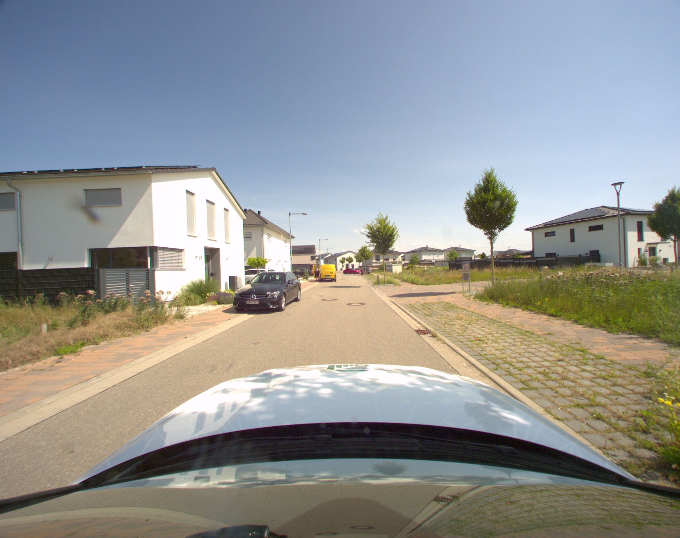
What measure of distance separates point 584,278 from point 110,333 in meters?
13.1

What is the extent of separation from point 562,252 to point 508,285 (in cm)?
3480

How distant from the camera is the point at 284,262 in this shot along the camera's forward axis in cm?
3255

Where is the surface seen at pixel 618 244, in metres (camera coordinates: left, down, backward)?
(-31.25, -2.63, -29.08)

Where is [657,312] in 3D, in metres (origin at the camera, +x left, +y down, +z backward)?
(-6.09, 0.87, -4.95)

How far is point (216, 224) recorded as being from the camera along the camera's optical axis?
51.7ft

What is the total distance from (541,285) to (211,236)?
1614cm

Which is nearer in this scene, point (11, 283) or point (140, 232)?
point (11, 283)

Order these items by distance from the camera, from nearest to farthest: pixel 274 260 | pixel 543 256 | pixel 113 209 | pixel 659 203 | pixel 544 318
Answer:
pixel 544 318
pixel 113 209
pixel 659 203
pixel 274 260
pixel 543 256

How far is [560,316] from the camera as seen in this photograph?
6372mm

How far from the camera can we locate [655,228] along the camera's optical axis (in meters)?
17.3

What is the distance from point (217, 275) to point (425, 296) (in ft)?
41.1

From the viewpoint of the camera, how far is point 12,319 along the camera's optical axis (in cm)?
584

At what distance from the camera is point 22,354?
430 centimetres

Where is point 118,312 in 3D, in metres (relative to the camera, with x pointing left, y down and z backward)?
(5.87, 1.14, -6.60)

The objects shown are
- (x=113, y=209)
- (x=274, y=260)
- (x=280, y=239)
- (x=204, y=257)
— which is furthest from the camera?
(x=280, y=239)

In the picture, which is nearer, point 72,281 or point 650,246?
point 72,281

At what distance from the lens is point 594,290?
689 centimetres

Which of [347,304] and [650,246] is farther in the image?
[650,246]

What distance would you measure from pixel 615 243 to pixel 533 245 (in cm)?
943

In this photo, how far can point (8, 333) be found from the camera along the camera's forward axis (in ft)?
18.0

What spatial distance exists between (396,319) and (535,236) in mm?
41375

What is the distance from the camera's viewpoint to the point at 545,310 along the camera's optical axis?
707 cm
